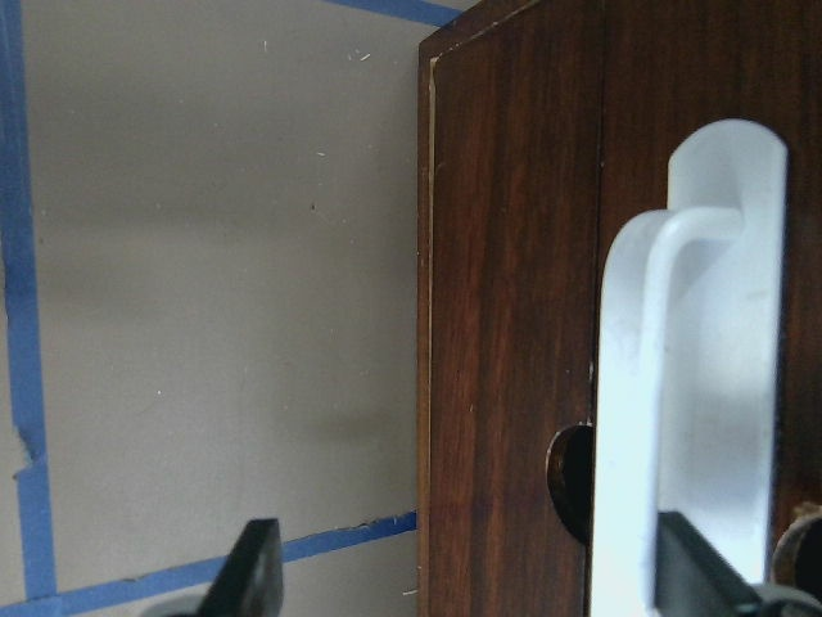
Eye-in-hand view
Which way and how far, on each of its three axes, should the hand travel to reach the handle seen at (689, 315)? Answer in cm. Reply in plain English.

Relative to the gripper's fingertips, the handle is positioned 5.4 centimeters right, 5.9 centimeters up and 1.2 centimeters back.

